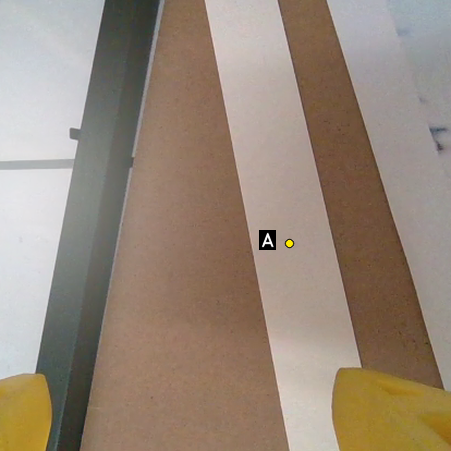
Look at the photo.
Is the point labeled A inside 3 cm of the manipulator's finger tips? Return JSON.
{"result": false}
